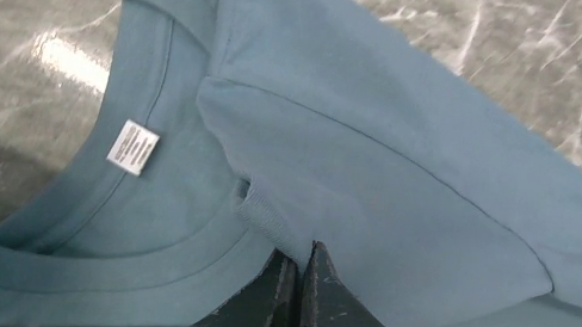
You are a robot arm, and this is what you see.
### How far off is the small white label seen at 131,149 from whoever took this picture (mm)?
256 mm

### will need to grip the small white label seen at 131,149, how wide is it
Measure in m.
0.02 m

